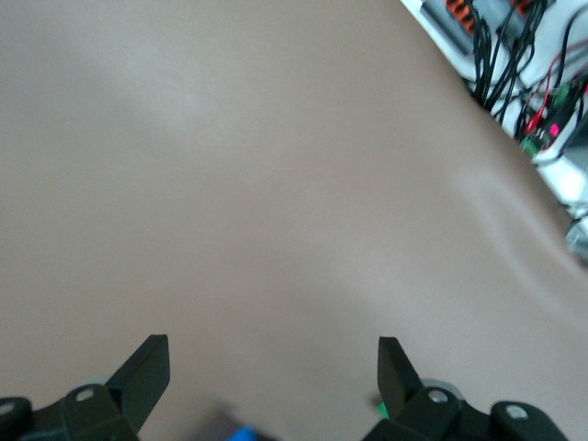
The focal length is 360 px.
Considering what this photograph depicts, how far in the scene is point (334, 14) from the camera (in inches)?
18.09

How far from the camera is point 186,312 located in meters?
0.47

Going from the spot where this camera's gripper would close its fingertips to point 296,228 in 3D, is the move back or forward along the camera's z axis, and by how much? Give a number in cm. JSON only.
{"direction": "forward", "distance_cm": 32.1}

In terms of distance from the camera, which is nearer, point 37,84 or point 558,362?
point 37,84

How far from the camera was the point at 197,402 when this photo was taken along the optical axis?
485mm

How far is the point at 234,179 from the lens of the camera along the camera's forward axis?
46.8 centimetres

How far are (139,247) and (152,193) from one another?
0.07m

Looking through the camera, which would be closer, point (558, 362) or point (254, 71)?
point (254, 71)

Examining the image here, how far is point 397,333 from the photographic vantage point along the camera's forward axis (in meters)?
0.52

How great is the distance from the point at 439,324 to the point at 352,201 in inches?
8.81

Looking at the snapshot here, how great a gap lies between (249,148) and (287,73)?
4.22 inches

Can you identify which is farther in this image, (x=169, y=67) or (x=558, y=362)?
(x=558, y=362)

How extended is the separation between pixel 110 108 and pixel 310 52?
26.4 centimetres

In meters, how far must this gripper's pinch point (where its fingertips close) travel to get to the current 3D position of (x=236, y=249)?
0.32

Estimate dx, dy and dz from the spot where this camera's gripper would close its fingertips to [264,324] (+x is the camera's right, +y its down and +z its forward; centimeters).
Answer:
(-3.5, 7.6, 32.6)

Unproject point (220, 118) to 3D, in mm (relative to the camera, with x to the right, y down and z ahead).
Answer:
(-96, -134, 452)

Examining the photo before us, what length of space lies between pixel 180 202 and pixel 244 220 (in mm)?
86

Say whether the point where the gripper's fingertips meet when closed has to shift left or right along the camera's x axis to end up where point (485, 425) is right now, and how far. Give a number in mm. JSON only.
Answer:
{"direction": "right", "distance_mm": 63}

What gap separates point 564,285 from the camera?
0.55m

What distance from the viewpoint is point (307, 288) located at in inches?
19.43

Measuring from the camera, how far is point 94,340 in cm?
45.8

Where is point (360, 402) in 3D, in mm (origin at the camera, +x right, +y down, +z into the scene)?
(92, 258, 513)

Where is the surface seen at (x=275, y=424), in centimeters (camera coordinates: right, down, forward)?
(-3.0, 28.0, 49.5)

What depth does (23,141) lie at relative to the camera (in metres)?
0.43

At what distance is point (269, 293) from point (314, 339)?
9.2 centimetres
